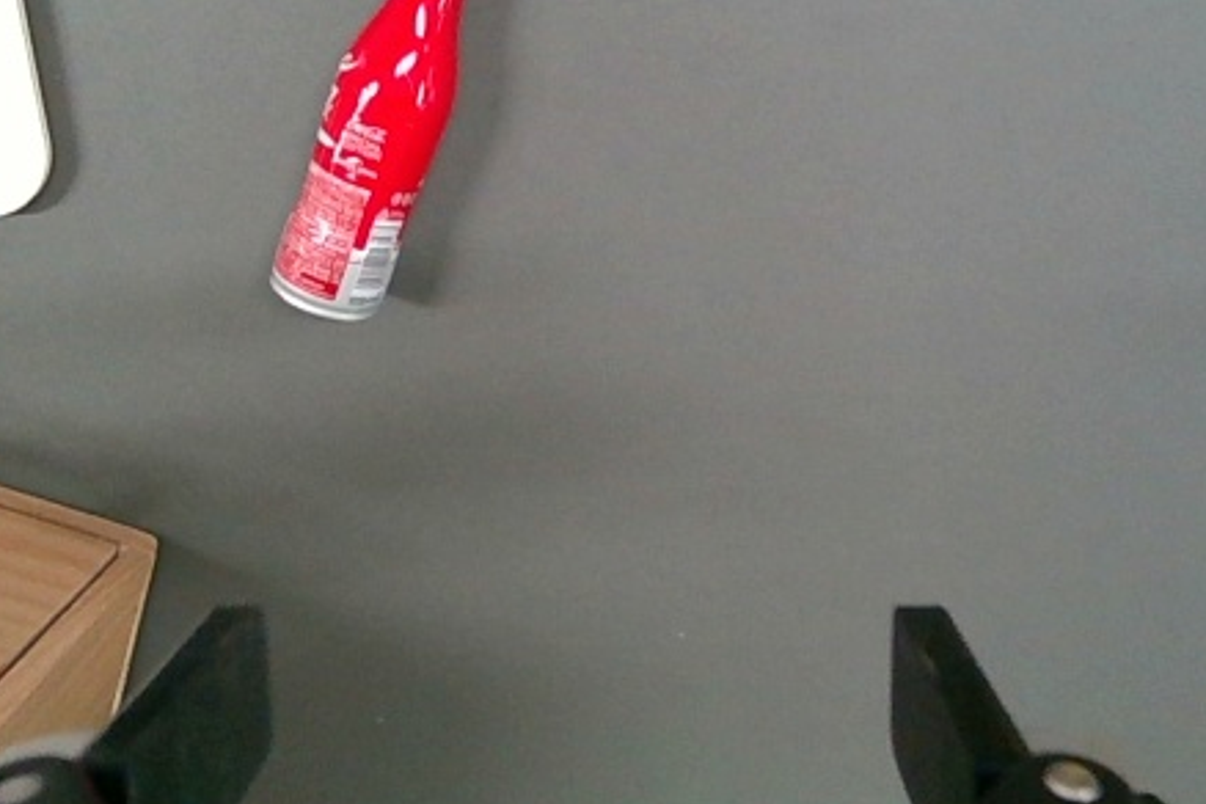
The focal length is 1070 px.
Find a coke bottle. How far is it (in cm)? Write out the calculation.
Location: (392, 94)
Edges: (332, 96), (441, 133)
Size in the image = √((441 - 332)² + (133 - 96)²) = 115 px
Physical size ≈ 4.9 cm
Distance = focal length × physical size / size in the image = 1070 × 4.9 / 115 = 45.6 cm
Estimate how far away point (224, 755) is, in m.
0.126
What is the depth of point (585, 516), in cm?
55.6
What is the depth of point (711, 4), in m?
0.487
